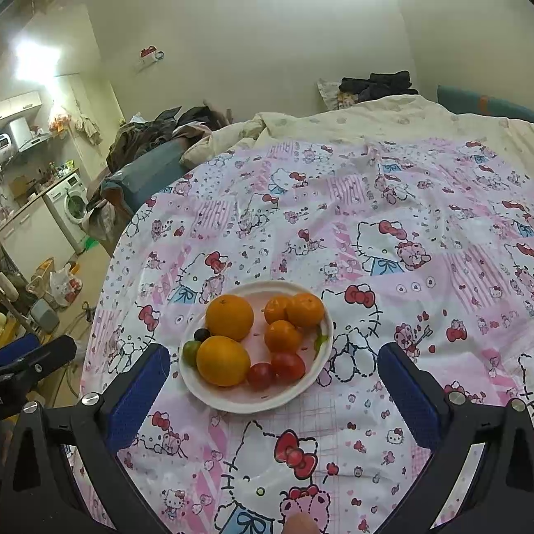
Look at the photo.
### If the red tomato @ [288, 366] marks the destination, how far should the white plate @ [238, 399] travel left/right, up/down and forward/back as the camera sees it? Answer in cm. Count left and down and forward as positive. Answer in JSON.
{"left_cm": -5.5, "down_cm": -4.1, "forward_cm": 0.2}

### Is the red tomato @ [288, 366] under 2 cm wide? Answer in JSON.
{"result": false}

